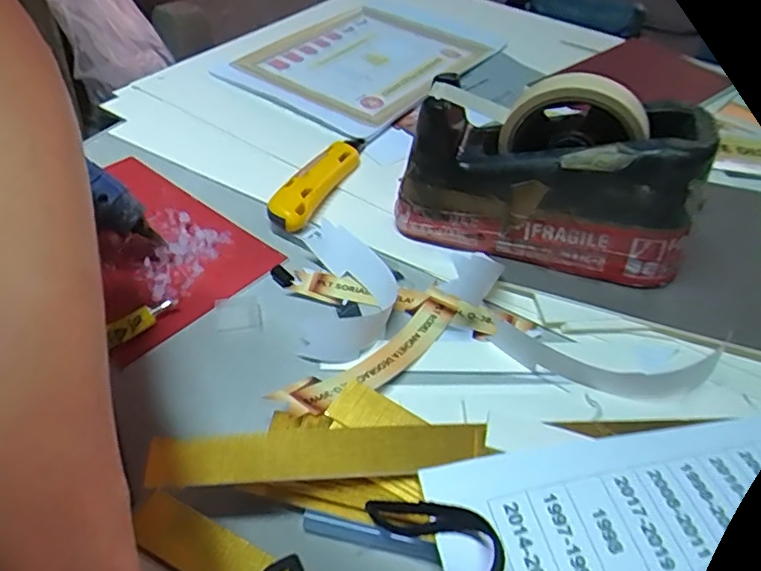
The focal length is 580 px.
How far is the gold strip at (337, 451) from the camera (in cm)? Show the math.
Opposite edges: (146, 463), (485, 445)
Physical size ~ 16.4 cm
Size in pixels = sqrt((485 - 146)**2 + (463 - 445)**2) = 339 px
Distance from the camera = focal length * physical size / size in pixels = 580 * 16.4 / 339 = 28.1 cm
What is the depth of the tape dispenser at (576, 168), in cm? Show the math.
Opposite edges: (414, 138), (702, 200)
Physical size ~ 20.9 cm
Size in pixels = sqrt((702 - 414)**2 + (200 - 138)**2) = 295 px
Distance from the camera = focal length * physical size / size in pixels = 580 * 20.9 / 295 = 41.1 cm
